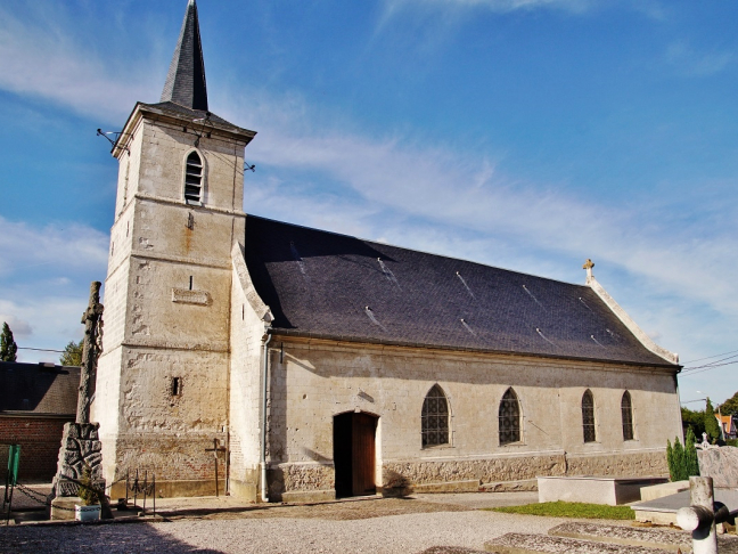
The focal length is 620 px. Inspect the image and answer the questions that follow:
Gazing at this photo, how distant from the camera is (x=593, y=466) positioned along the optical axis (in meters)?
20.5

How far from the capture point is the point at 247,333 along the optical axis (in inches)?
612

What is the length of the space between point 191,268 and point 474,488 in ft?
32.3

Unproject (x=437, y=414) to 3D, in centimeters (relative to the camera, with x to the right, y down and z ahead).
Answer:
(191, 381, 1737)

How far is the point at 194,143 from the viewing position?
1762 cm

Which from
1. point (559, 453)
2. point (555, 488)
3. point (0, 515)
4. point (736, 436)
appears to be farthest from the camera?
point (736, 436)

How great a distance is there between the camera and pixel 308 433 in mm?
14952

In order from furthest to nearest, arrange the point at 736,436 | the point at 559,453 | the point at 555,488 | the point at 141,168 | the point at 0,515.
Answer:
1. the point at 736,436
2. the point at 559,453
3. the point at 141,168
4. the point at 555,488
5. the point at 0,515

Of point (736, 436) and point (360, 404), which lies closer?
point (360, 404)

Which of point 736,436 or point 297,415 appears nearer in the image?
point 297,415

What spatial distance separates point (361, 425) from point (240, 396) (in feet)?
10.5

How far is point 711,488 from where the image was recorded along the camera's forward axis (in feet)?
17.3

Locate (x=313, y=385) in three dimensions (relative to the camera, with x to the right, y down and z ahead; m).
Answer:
(-1.36, 2.68, 15.32)

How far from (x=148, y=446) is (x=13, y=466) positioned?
3.22 m

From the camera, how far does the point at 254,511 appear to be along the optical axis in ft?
41.2

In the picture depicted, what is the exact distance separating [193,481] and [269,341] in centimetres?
398

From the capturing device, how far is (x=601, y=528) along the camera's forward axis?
8052 mm

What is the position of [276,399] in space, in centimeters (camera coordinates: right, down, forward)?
(-219, 289, 1467)

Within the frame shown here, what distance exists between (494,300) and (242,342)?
33.2 ft

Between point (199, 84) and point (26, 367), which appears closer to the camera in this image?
point (199, 84)

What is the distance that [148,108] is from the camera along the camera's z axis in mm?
16753

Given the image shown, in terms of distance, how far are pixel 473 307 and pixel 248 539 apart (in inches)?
531

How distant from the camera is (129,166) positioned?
1769 centimetres
